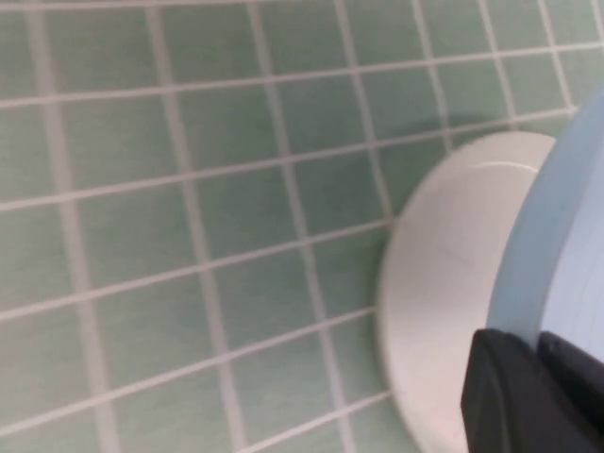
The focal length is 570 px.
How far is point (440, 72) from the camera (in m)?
0.32
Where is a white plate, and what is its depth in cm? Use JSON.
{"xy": [444, 282], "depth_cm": 28.3}
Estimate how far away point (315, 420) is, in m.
0.26
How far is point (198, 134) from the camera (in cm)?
26.9
